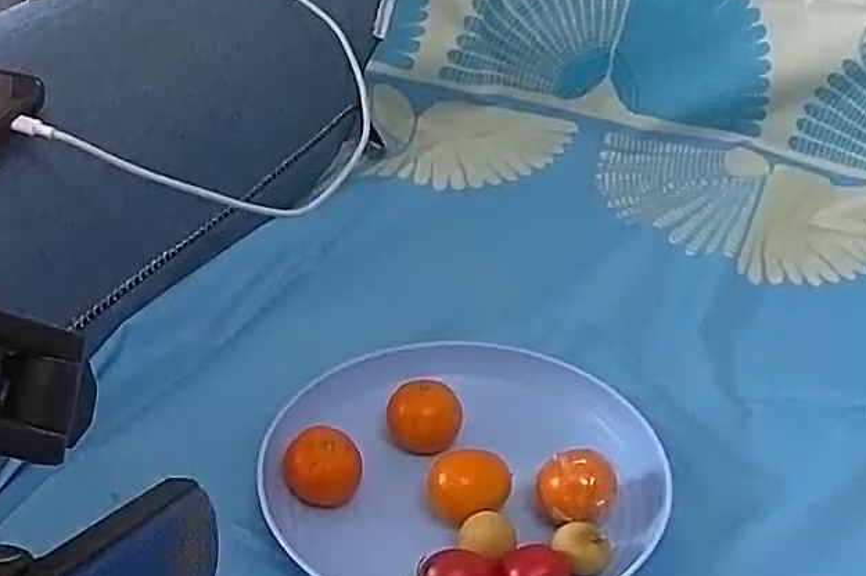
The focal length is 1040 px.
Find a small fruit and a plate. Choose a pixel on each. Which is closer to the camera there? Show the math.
Small fruit: pixel (322, 461), depth ≈ 46.7 cm
Plate: pixel (529, 406), depth ≈ 54.0 cm
Compare the depths: 46.7 < 54.0
Closer to the camera: small fruit
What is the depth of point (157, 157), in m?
0.568
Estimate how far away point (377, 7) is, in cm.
80.3
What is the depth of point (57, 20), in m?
0.575
